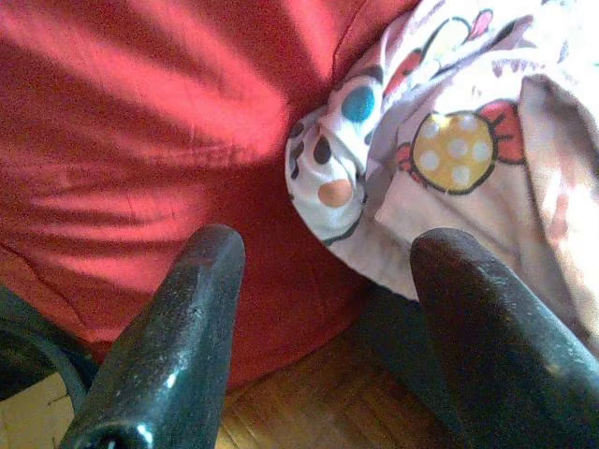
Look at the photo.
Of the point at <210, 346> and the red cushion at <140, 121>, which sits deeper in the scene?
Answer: the red cushion at <140, 121>
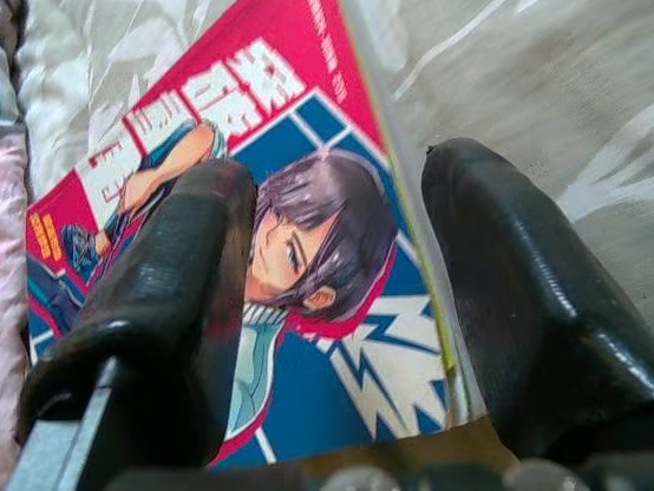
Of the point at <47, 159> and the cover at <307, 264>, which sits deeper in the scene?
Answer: the point at <47, 159>
